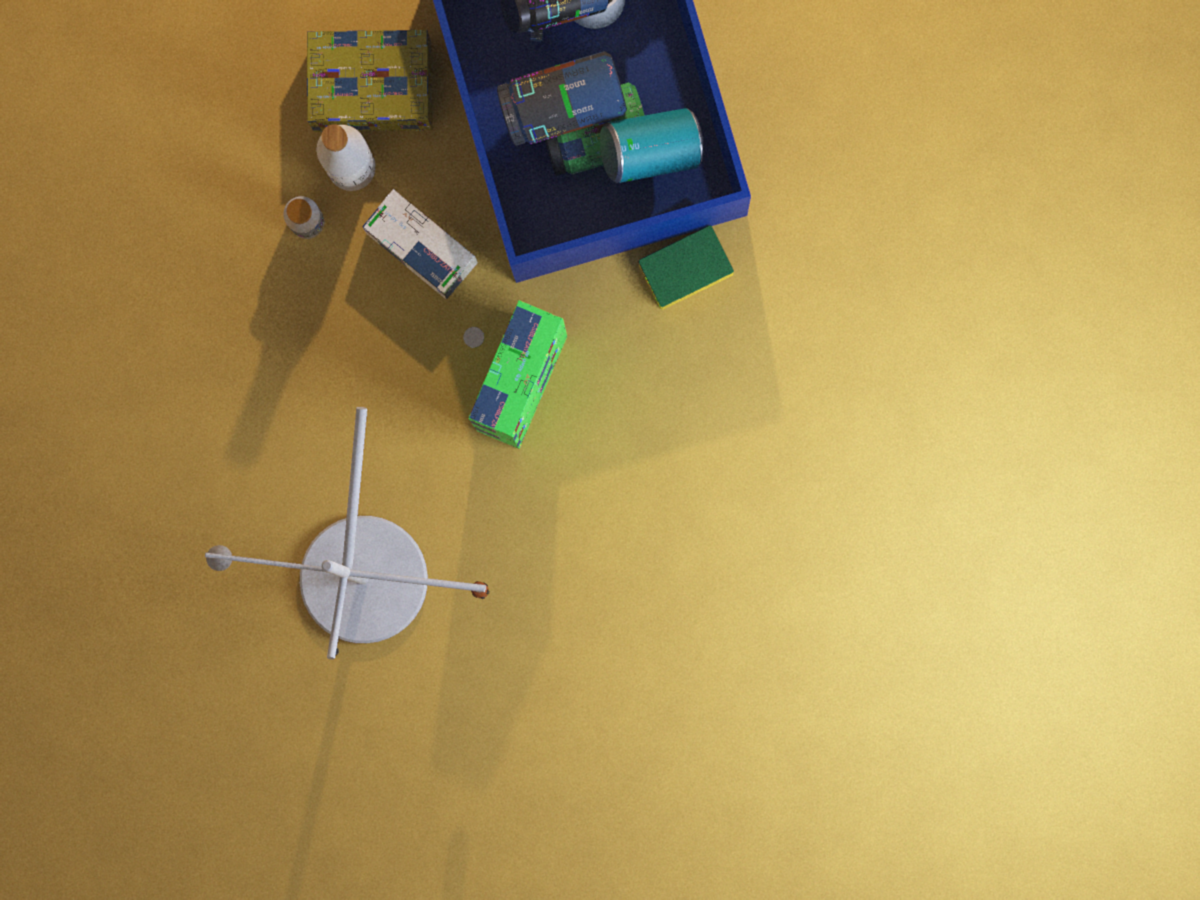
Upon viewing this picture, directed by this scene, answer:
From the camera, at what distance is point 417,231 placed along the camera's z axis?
415.7 cm

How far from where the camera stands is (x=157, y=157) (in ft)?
13.893

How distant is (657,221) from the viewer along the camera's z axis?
4047 mm

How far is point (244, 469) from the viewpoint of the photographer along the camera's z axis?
4205 millimetres

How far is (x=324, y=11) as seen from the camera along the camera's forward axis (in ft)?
13.924

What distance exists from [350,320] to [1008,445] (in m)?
0.832

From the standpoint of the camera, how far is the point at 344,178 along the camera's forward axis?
13.533ft

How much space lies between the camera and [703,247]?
418.3 centimetres

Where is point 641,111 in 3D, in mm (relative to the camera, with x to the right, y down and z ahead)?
(51, -414, 4139)

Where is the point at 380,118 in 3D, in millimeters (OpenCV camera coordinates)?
(-269, -407, 4153)

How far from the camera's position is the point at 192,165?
13.888 ft

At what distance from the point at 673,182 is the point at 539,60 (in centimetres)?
22.8

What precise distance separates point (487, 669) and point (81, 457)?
1.871ft

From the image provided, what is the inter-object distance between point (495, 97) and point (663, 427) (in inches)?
18.25
